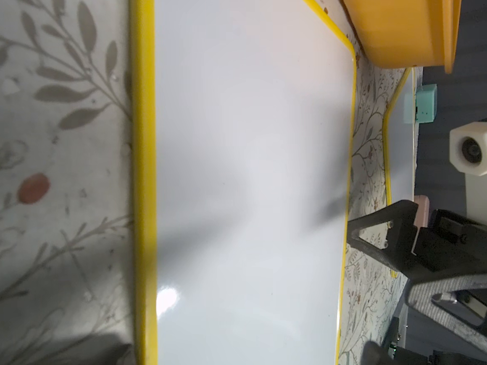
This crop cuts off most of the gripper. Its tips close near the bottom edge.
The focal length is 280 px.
vertical aim offset for the whiteboard seen at column 253, row 78, gripper frame	up: 74 mm
the whiteboard seen at column 253, row 78 lateral position vs fingertips	right: 4 mm
